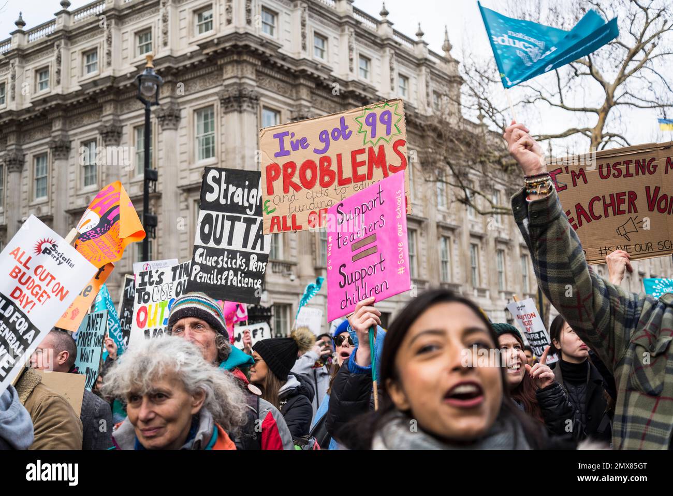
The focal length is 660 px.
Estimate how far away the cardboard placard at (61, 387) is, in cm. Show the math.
Opposite edges: (41, 381), (85, 381)
Real size: about 25.5 cm
Size in the image = 85 - 41 = 44 px
Distance from the camera = focal length * real size / size in the image = 660 * 25.5 / 44 = 382.5 cm
